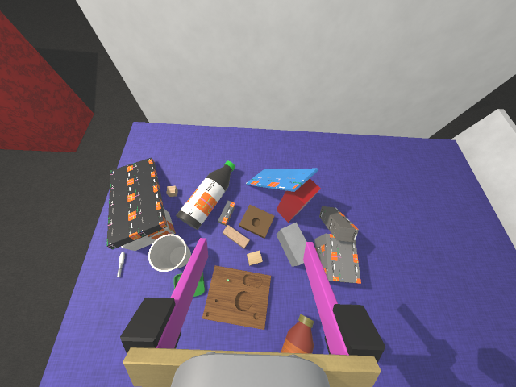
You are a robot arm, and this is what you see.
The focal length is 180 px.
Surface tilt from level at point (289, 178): 52°
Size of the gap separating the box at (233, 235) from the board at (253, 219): 16 millimetres
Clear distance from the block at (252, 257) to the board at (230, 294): 13 millimetres
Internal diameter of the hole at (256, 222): 23 millimetres
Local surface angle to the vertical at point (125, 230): 72°
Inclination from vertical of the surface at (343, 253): 90°
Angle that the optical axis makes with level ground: 66°
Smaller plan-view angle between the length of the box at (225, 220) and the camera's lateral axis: 70°
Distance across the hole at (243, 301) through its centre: 39 millimetres
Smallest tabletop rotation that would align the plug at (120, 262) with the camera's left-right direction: 84°
